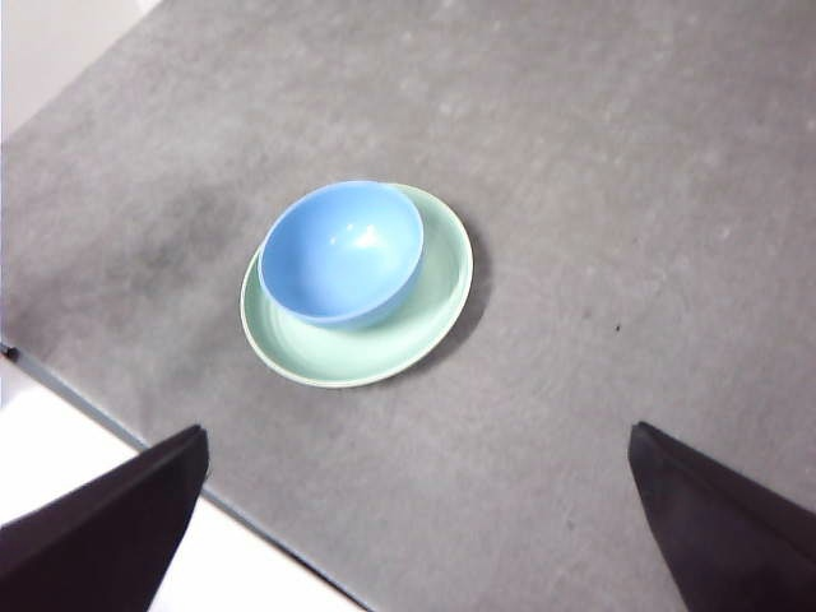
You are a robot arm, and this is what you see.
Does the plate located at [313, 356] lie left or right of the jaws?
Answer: From what I can see, left.
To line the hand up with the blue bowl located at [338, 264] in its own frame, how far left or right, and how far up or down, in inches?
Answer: It's 2.7 inches to the left and 3.0 inches down.
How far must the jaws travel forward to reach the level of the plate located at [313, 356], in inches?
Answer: Roughly 12.4 inches.
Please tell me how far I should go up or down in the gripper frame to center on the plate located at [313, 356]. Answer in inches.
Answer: The up/down move of the end effector in its own frame that lines it up with the plate located at [313, 356] is 5.3 inches down.
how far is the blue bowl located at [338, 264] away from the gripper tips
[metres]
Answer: The gap is 0.386 metres.
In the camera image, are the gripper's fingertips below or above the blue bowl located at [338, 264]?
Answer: The gripper's fingertips appear below the blue bowl located at [338, 264] in the camera image.
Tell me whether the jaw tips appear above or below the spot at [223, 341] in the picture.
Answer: In the picture, the jaw tips are below the spot at [223, 341].
